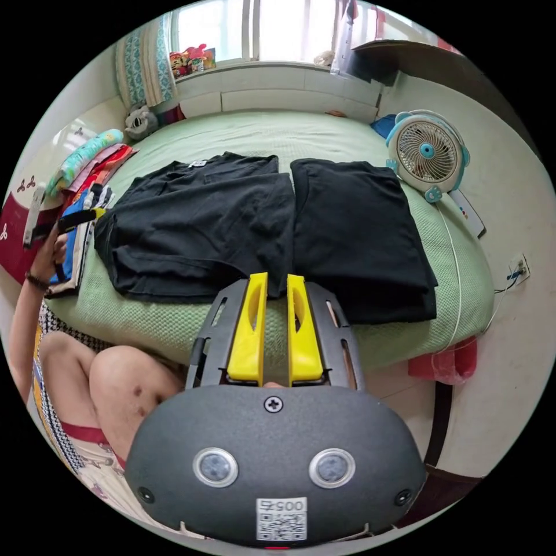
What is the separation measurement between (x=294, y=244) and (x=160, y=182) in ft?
1.469

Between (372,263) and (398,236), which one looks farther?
(398,236)

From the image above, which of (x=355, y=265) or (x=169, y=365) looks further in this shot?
(x=169, y=365)

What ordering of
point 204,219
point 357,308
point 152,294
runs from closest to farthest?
1. point 357,308
2. point 152,294
3. point 204,219

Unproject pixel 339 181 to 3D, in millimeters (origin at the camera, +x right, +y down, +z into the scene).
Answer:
(108, -184, 252)

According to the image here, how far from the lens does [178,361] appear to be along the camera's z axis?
0.240 metres

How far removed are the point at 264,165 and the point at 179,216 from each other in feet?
0.792

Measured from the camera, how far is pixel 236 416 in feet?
0.133

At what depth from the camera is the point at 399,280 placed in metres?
0.181

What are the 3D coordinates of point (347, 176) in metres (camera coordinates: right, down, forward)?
(0.131, -0.206, 0.261)

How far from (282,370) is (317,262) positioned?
16.3cm

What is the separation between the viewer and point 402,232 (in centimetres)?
23.2

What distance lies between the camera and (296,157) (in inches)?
15.14

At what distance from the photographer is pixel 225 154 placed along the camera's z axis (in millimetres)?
382

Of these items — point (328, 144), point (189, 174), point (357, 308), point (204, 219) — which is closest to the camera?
point (357, 308)

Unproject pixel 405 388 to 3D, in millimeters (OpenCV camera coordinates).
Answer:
(607, 508, 541)

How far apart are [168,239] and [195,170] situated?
0.812ft

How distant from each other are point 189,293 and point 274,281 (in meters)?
0.132

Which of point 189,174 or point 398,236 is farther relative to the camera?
point 189,174

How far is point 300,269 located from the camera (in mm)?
188

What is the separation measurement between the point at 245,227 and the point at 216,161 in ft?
1.005

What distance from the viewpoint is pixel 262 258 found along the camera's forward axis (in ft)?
0.795

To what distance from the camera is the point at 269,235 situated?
25.9cm
